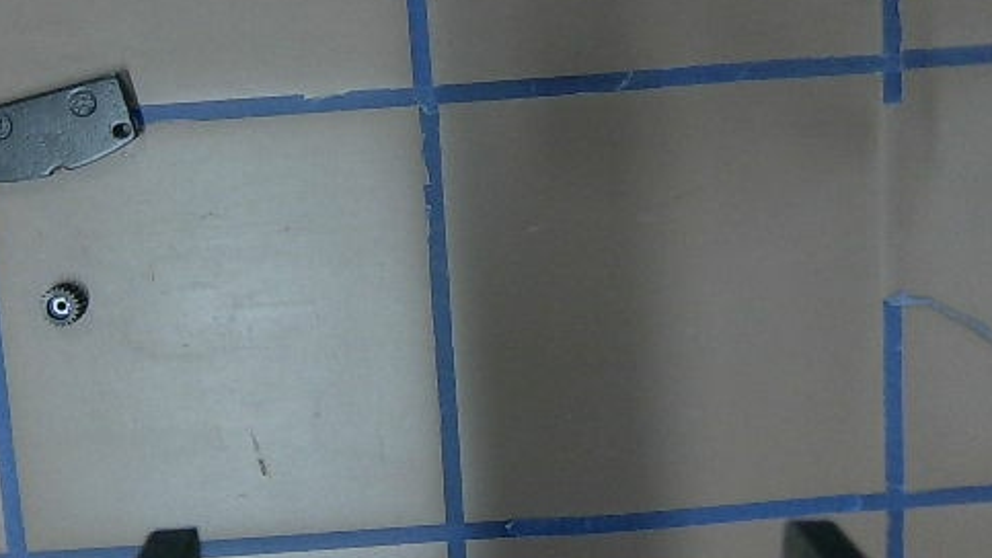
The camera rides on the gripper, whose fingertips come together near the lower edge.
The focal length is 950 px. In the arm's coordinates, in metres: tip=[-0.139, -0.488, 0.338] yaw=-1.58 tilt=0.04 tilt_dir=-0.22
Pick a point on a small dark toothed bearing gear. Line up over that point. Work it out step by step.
Small dark toothed bearing gear: at (66, 300)
Where the gripper would land: (435, 264)
Gap right in the picture ≈ -0.194 m
Gap up in the picture ≈ -0.014 m
Picture right, in the arm's axes = (cos(yaw), sin(yaw)) = (cos(-1.58), sin(-1.58)) = (-0.009, -1.000)
Picture up, in the arm's axes = (-sin(yaw), cos(yaw)) = (1.000, -0.009)
Move = gap right · picture right + gap up · picture up = -0.194 · (-0.009, -1.000) + (-0.014) · (1.000, -0.009) = (-0.012, 0.194) m
Goal = tip + move = (-0.139, -0.488) + (-0.012, 0.194) = (-0.151, -0.294) m
Distance to move = √((-0.012)² + 0.194²) = 0.194 m
Lined up already (within 0.02 m)? 0.194 ≥ 0.02, so no
